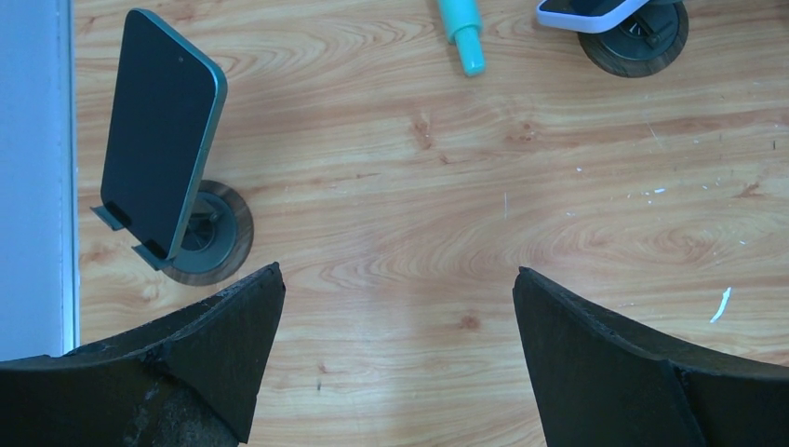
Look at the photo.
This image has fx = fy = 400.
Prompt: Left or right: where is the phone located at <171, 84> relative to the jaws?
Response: Left

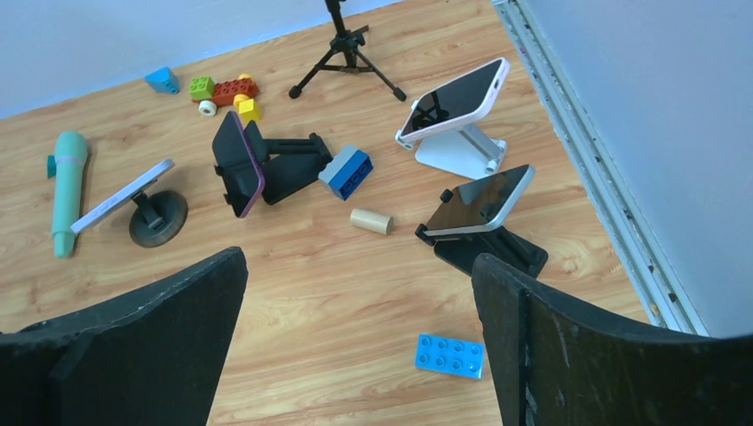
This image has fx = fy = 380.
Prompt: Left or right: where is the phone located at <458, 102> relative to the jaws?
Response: Right

